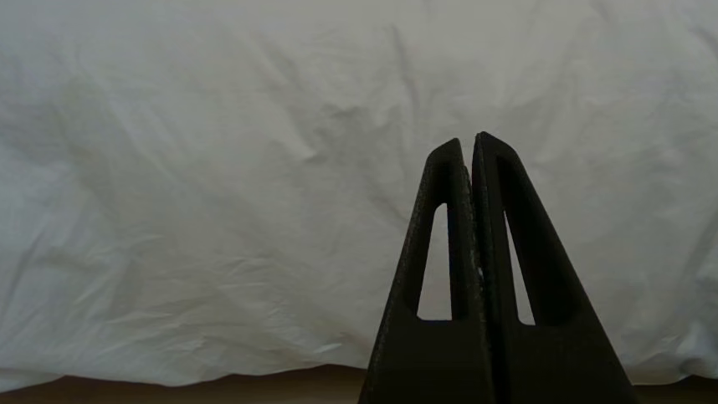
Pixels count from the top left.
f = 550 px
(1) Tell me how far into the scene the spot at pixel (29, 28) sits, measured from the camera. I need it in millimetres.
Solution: 513 mm
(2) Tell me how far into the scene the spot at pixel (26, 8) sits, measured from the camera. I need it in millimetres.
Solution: 524 mm
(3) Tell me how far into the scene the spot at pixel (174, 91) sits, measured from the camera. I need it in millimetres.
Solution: 483 mm
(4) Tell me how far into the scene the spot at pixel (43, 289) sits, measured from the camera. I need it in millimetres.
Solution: 578 mm
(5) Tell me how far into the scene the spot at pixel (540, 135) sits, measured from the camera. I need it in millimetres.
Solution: 449 mm
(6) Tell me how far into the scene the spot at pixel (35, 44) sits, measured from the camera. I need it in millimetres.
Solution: 507 mm
